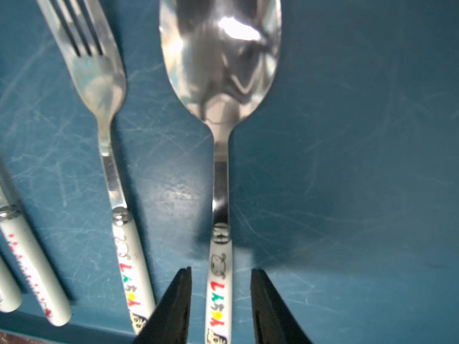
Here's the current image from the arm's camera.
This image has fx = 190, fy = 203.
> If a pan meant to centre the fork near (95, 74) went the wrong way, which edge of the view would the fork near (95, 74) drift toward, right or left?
Left
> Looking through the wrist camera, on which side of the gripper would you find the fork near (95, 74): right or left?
Left
